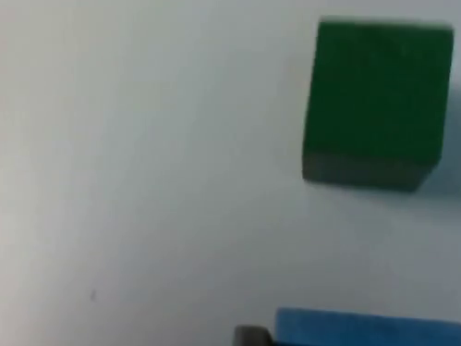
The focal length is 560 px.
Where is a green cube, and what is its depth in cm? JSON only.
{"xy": [382, 74], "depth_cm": 21.0}
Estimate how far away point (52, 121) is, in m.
0.292
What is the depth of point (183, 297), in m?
0.264
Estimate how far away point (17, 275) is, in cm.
28.4
